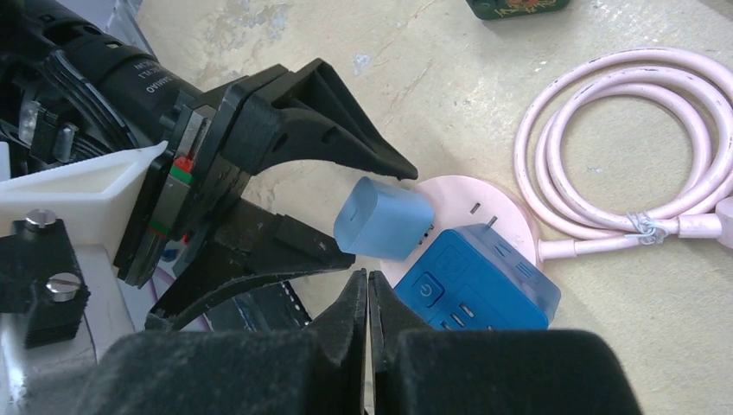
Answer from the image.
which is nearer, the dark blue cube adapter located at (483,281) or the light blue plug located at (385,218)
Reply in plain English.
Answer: The dark blue cube adapter is closer to the camera.
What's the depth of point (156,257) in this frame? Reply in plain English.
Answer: Its depth is about 14.1 centimeters.
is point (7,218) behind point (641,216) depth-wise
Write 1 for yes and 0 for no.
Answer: 0
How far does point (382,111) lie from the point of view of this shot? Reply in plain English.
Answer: 29.0 centimeters.
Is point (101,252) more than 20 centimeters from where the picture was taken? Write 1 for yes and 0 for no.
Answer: 0
